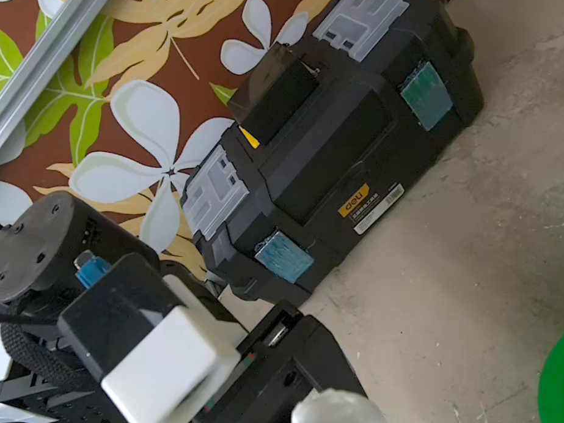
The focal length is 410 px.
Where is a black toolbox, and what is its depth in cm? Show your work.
Pixel: (349, 106)
Edge pixels: (205, 263), (444, 7)
Size in pixels = √((444 - 205)² + (263 - 7)²) = 350 px
Actual size ≈ 38.9 cm
Distance = focal length × actual size / size in pixels = 410 × 38.9 / 350 = 45.6 cm
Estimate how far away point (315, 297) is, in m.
0.607
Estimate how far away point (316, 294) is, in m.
0.606
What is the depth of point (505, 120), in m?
0.535
